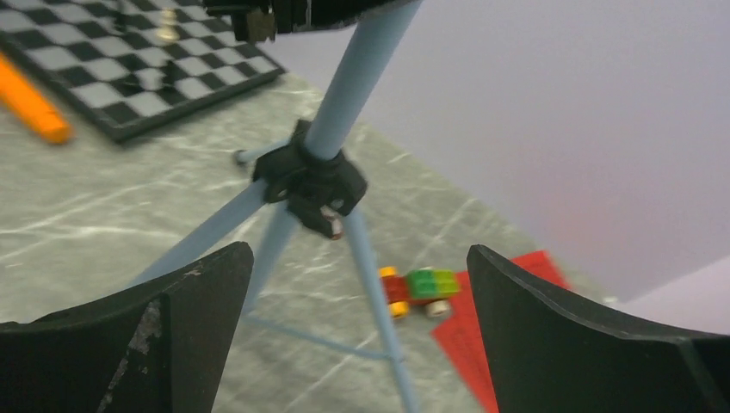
(1) Depth to the spot at pixel (310, 138), please. Answer in cm.
Solution: 18.9 cm.
(2) Depth to the spot at pixel (202, 366), please. Answer in cm.
Solution: 10.7 cm.
(3) Depth to the spot at pixel (340, 87), please. Answer in cm.
Solution: 16.6 cm.
(4) Depth to the spot at pixel (707, 104), please. Answer in cm.
Solution: 49.0 cm.
(5) Depth to the spot at pixel (425, 227), please. Answer in cm.
Solution: 59.6 cm.
(6) Depth to the spot at pixel (176, 30), please. Answer in cm.
Solution: 57.6 cm.
(7) In this picture, how far from the camera is the spot at pixel (669, 391)? Answer in cm.
Solution: 5.2 cm.
(8) Find the distance between the spot at pixel (425, 227) and the spot at pixel (707, 104). Answer in cm.
Solution: 41.1 cm.
